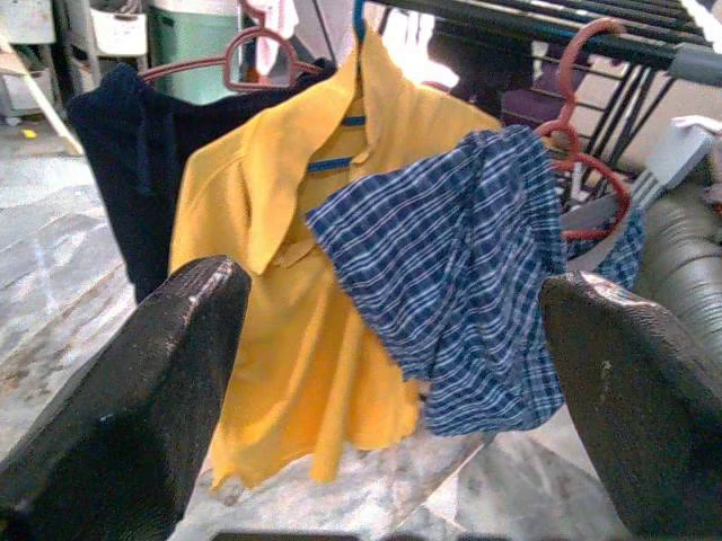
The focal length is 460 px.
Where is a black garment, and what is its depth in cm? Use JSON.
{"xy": [139, 132], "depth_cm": 42.9}
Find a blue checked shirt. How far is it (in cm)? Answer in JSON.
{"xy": [442, 245], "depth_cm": 35.9}
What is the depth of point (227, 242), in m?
0.425
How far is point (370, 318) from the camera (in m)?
0.381
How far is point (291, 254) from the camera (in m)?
0.442
